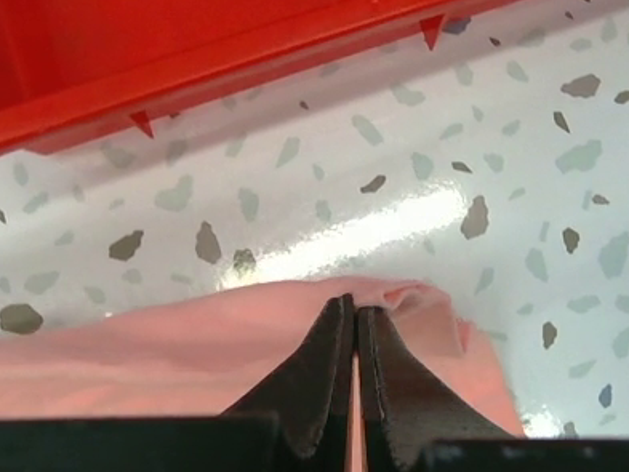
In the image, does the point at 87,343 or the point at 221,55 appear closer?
the point at 221,55

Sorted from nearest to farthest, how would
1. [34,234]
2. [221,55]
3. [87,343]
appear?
1. [221,55]
2. [87,343]
3. [34,234]

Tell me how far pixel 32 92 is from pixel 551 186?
261 mm

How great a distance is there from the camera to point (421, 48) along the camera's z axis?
32.1 centimetres

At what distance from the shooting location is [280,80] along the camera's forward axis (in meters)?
0.322

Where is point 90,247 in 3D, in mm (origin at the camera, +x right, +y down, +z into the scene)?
(-109, 5, 317)

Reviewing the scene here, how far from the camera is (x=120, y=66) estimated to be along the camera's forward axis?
0.323 meters

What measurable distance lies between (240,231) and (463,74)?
13.8 centimetres

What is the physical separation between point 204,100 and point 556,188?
7.14 inches

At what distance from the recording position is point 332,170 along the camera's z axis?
0.316 m

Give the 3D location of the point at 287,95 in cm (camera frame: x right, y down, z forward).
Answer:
(-1.3, -7.1, 32.1)

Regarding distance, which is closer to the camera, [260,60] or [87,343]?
[260,60]

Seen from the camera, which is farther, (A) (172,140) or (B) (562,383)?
(A) (172,140)

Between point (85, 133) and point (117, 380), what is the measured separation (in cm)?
11.7

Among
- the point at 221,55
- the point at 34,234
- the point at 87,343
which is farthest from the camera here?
the point at 34,234

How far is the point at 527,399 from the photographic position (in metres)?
0.300

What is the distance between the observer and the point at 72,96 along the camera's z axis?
0.804 ft

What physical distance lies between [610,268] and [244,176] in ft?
0.620

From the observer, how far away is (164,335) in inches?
11.61

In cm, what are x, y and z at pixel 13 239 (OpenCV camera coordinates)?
(-14.7, 0.2, 31.9)

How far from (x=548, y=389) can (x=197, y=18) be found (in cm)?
25.5

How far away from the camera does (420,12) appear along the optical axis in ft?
0.806

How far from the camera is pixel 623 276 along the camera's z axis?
0.304m
